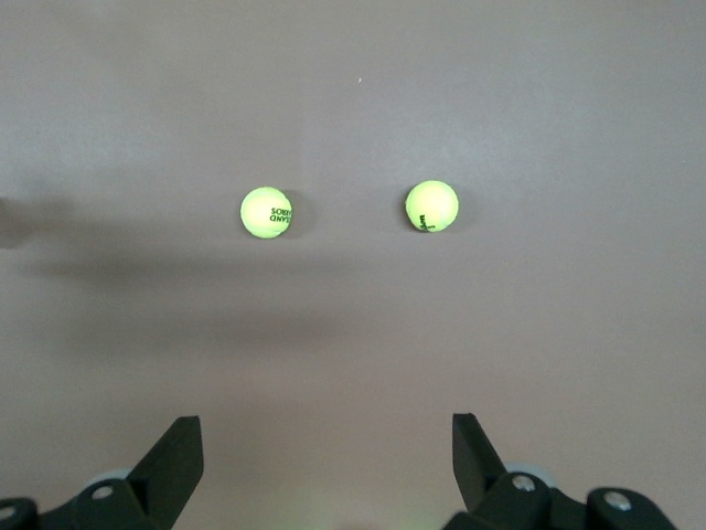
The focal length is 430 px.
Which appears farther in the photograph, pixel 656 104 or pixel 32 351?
pixel 32 351

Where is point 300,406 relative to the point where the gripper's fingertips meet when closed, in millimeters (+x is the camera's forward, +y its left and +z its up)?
(489, 74, -155)

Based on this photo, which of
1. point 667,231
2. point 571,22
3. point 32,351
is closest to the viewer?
point 571,22

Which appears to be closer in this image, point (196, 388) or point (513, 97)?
point (513, 97)

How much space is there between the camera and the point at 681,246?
593 mm

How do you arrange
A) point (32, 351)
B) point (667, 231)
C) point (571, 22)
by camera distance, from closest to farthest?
point (571, 22) → point (667, 231) → point (32, 351)

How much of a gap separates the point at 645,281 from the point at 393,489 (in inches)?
19.29

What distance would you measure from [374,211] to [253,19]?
30.4cm

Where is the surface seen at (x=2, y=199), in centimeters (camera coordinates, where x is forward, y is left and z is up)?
(61.6, 51.4, 9.8)

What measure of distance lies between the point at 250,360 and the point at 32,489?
435 mm

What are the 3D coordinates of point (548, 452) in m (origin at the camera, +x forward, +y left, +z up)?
(0.650, -0.296, -0.284)

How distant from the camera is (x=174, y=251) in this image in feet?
2.038

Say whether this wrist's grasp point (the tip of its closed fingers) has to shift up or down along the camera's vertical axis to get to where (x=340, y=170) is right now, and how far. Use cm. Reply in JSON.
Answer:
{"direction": "up", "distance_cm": 19.4}

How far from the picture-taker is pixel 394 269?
615 mm

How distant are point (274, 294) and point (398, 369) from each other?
0.216m

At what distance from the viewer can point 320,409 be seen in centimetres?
65.3

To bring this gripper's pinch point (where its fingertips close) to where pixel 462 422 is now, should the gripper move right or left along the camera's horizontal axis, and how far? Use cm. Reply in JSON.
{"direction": "right", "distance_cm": 4.7}

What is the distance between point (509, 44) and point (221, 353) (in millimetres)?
595

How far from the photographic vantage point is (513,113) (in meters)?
0.575

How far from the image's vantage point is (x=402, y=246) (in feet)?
1.999

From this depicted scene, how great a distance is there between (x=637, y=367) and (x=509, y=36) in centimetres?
50.3

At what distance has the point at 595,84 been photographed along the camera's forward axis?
56.5 centimetres

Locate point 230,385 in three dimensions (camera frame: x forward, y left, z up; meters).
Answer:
(0.652, 0.192, -0.182)

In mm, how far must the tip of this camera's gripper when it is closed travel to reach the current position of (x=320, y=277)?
460

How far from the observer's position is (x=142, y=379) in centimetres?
65.6

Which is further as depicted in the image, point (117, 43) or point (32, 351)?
point (32, 351)

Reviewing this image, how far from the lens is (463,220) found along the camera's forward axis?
0.600 metres
